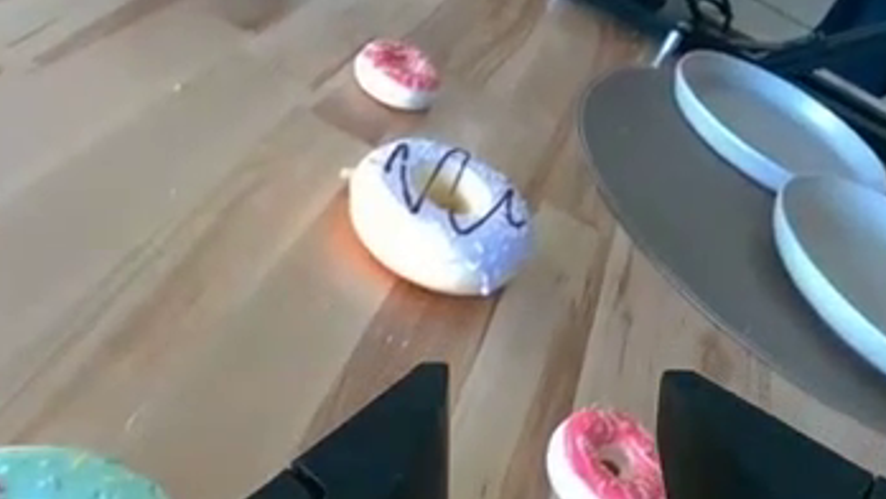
Am I, at my fingertips, closer than 66 cm to the red-pink donut at x=398, y=77? Return JSON. -> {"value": true}
